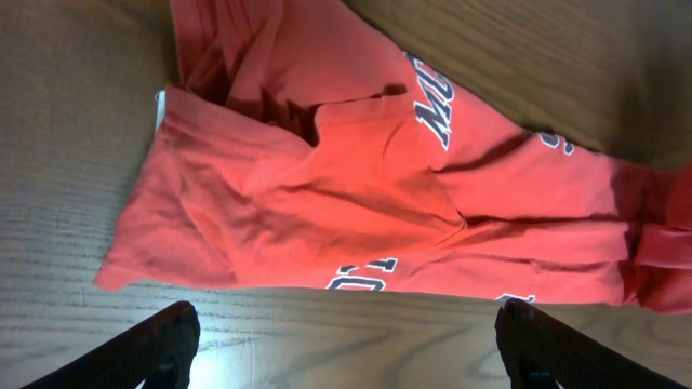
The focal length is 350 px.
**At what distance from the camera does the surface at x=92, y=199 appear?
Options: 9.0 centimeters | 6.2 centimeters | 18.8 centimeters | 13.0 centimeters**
18.8 centimeters

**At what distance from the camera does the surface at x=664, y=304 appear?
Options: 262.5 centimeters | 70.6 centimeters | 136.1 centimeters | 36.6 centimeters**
36.6 centimeters

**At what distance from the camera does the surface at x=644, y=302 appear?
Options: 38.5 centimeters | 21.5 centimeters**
38.5 centimeters

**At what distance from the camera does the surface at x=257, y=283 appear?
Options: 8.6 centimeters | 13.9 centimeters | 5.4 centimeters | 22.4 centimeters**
22.4 centimeters

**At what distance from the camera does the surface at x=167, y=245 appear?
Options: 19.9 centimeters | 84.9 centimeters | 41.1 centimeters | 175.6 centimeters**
19.9 centimeters

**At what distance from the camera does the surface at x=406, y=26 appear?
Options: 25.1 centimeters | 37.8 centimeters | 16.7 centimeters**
25.1 centimeters

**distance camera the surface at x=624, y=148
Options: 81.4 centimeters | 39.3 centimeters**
39.3 centimeters

